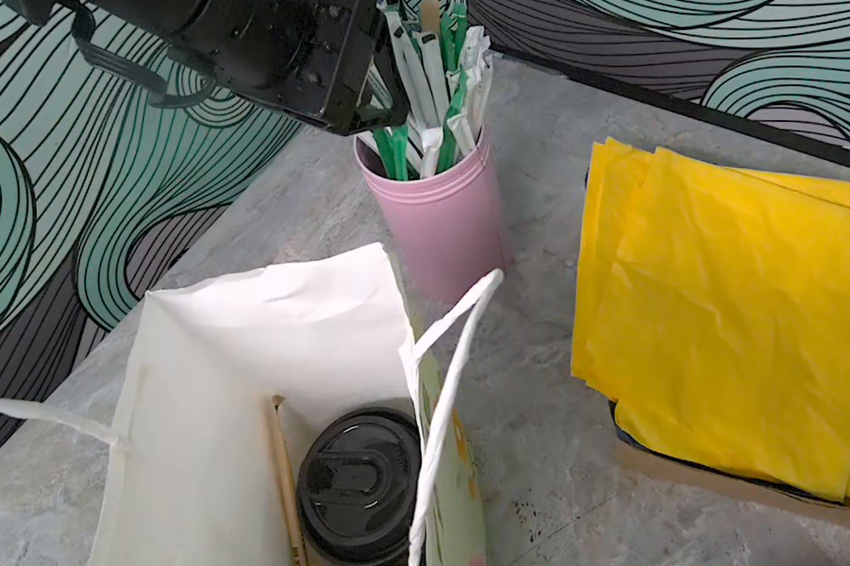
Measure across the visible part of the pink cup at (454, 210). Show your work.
True span: about 9.5 cm
Edge pixels: (388, 224), (500, 202)
Span in the image = sqrt((500 - 388)^2 + (224 - 202)^2) = 114 px
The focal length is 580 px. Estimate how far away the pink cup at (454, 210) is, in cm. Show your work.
Distance = focal length * true span / span in the image = 580 * 9.5 / 114 = 48.3 cm
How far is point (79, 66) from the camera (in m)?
0.54
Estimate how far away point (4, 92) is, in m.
0.50
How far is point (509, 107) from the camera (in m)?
0.67
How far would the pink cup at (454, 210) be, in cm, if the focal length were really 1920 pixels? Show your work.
Distance = focal length * true span / span in the image = 1920 * 9.5 / 114 = 160.0 cm
